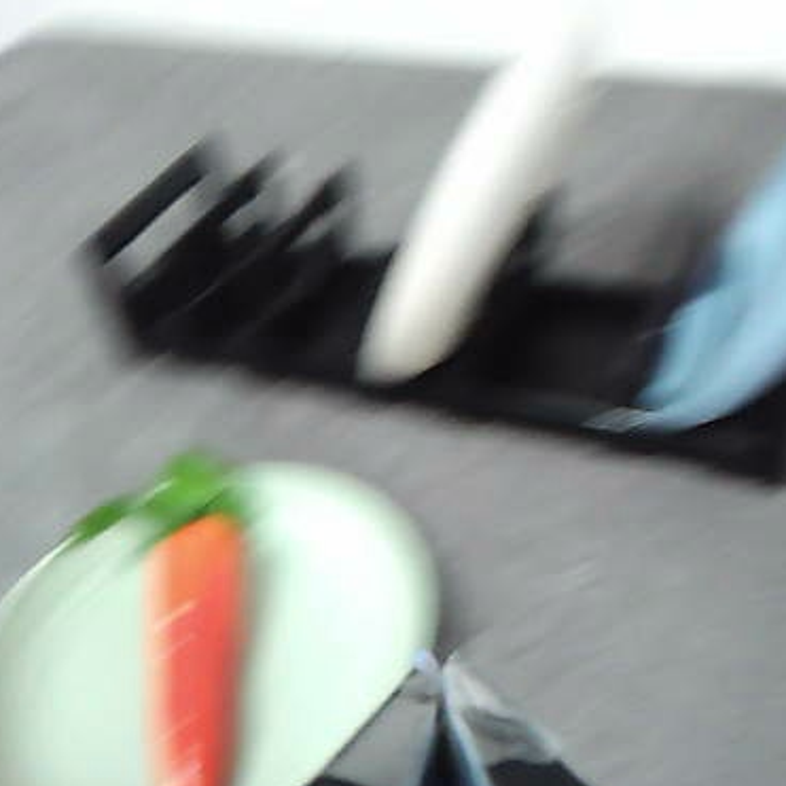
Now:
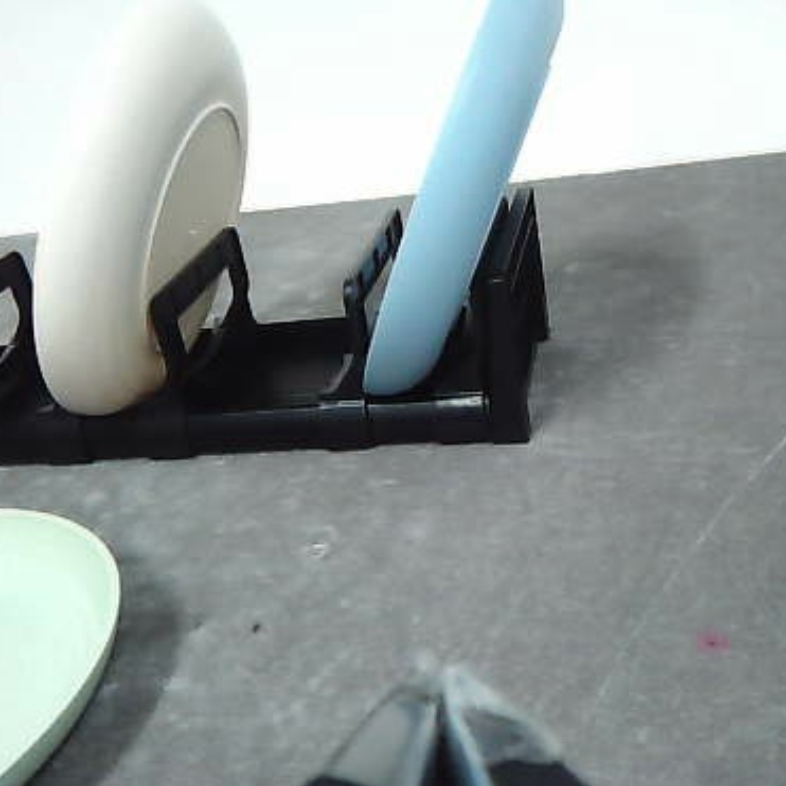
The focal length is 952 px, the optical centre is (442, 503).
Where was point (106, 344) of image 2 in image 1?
[428, 343]
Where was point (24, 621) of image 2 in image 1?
[340, 585]
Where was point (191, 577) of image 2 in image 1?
[474, 571]
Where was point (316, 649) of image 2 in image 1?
[578, 685]
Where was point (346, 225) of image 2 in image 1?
[638, 119]
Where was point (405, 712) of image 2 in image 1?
on the gripper
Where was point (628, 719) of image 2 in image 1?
out of view
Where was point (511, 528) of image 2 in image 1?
[762, 599]
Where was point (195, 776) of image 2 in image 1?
out of view
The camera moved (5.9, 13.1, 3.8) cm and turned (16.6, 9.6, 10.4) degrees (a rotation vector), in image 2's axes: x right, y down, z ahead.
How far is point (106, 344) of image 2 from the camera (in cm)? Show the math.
Same point in image 1: (428, 343)
Lens distortion: small
Corrected for the turn = (428, 343) rotated by (-16.6, -9.6, -10.4) degrees = (263, 640)
Disparity in y = 640 - 344 = 296 px
Pixels from centre = 640 - 503 = 137 px
Depth = (focal length * move down - pixels from centre * move ahead) / disparity = (952 * 13.1 - 137 * 3.8) / 296 = (12471.2 - 520.6) / 296 = 11950.6 / 296 = 40.4 cm
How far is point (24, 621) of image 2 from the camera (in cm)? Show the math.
Same point in image 1: (340, 585)
Lens distortion: small
Corrected for the turn = (340, 585) rotated by (-16.6, -9.6, -10.4) degrees = (205, 921)
Disparity in y = 921 - 621 = 300 px
Pixels from centre = 921 - 503 = 418 px
Depth = (focal length * move down - pixels from centre * move ahead) / disparity = (952 * 13.1 - 418 * 3.8) / 300 = (12471.2 - 1588.4) / 300 = 10882.8 / 300 = 36.3 cm
